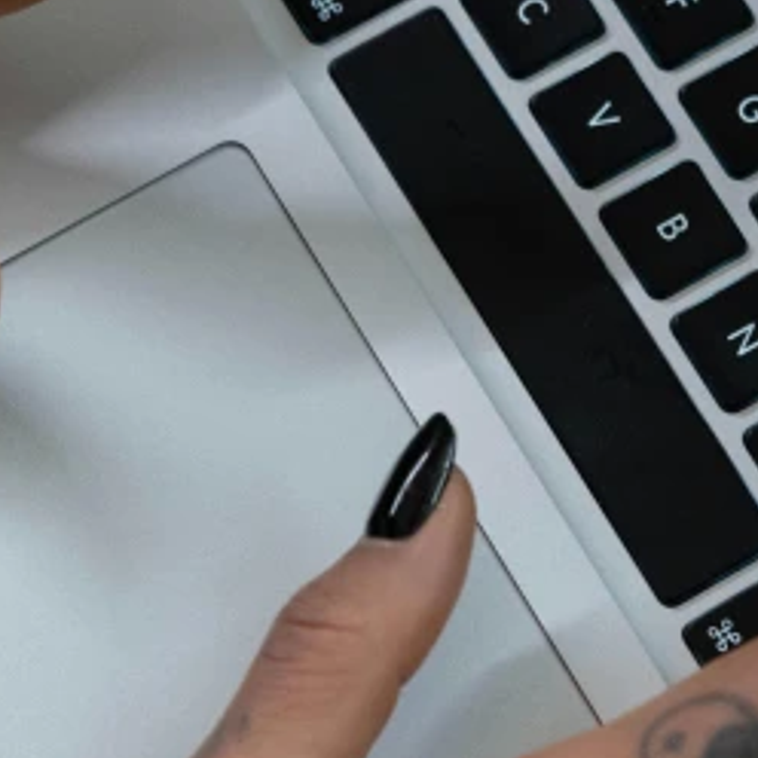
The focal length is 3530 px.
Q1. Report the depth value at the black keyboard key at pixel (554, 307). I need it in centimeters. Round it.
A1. Approx. 50 centimeters

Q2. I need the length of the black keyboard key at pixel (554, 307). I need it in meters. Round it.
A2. Approx. 0.09 meters

